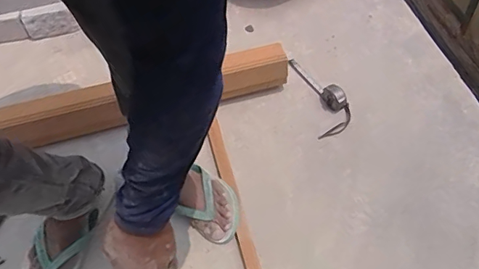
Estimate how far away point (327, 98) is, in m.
1.070
